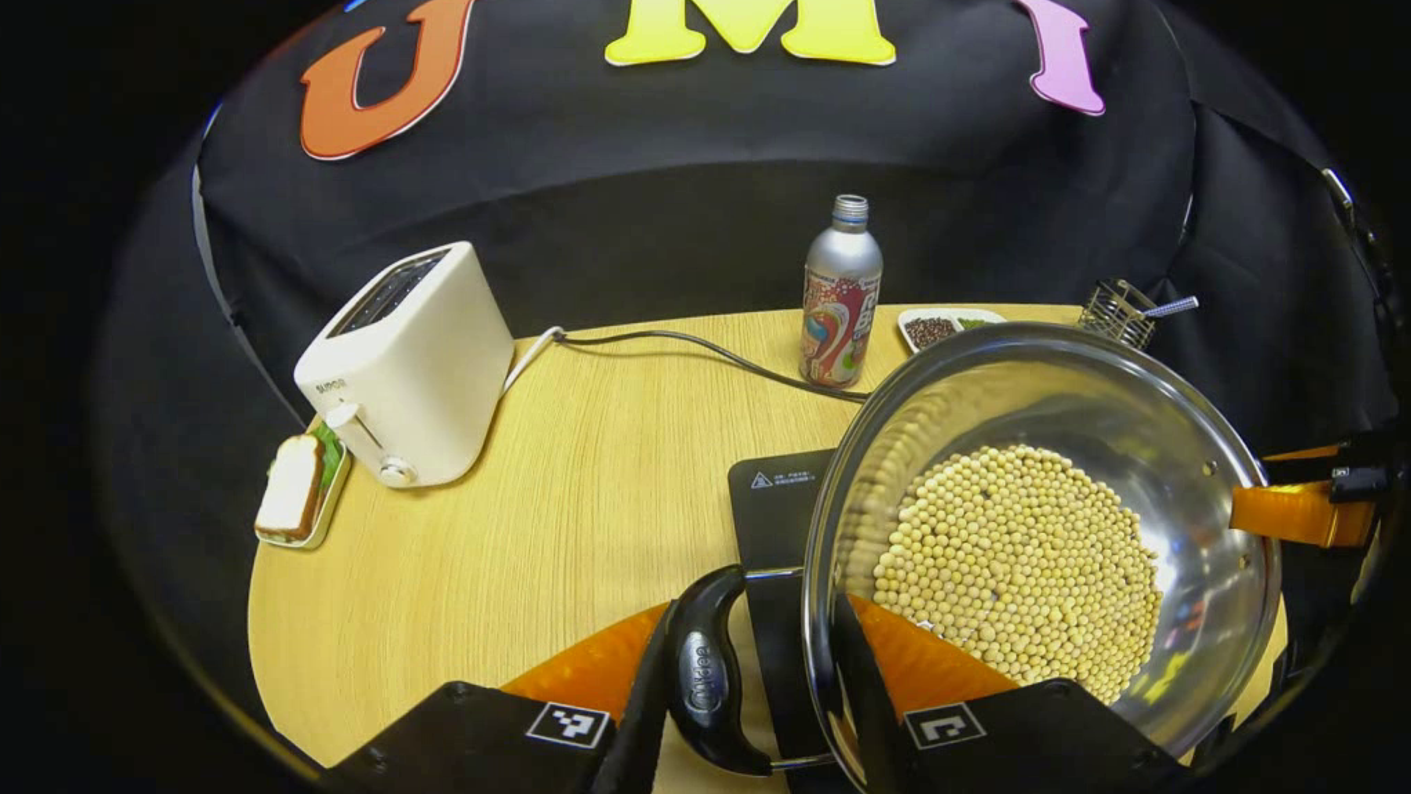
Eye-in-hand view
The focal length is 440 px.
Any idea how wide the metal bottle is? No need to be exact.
5 centimeters
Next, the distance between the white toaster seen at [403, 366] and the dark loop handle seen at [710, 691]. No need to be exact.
27 centimeters
